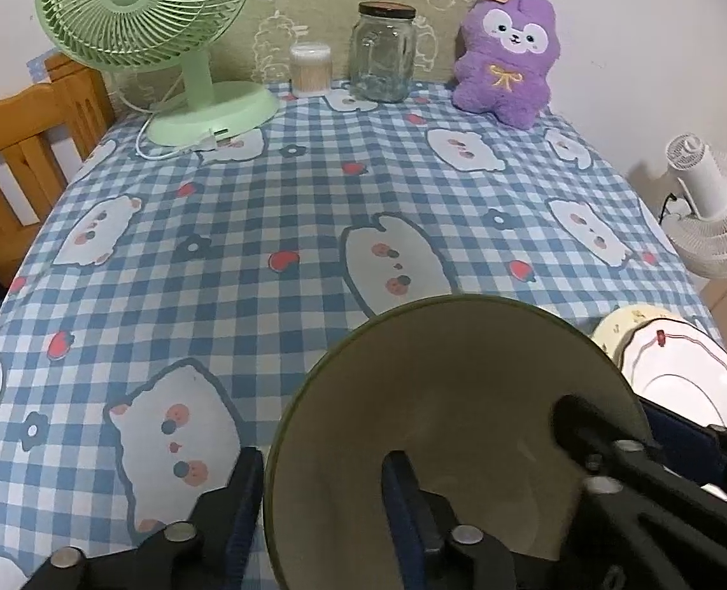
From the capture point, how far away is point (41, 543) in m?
0.133

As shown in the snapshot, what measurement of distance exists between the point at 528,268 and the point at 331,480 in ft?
0.817

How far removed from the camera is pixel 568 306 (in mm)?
278

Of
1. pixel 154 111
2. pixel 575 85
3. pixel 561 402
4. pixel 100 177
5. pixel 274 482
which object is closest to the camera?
pixel 274 482

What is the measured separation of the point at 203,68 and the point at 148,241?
25.4cm

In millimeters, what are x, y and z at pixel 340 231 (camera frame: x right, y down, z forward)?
(-17, -50, 307)

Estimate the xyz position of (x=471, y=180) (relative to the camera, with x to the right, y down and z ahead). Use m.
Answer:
(0.110, -0.118, 0.376)

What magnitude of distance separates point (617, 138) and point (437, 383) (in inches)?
31.19

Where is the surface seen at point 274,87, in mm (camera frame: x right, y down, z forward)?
(-121, -313, 511)

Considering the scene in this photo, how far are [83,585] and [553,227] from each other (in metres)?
0.398

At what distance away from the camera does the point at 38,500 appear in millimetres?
150

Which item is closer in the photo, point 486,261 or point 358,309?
point 358,309

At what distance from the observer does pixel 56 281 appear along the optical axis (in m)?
0.257

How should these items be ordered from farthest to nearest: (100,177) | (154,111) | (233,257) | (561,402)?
(154,111)
(100,177)
(233,257)
(561,402)

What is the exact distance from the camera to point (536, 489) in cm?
13.0

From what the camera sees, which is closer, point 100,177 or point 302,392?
point 302,392

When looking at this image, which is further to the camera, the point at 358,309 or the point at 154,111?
the point at 154,111

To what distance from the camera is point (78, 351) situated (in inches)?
8.63

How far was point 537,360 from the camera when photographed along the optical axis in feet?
0.432

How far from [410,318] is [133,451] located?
176mm

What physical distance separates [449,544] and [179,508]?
0.536 ft

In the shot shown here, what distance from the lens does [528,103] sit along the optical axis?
18.12 inches

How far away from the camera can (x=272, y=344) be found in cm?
23.6
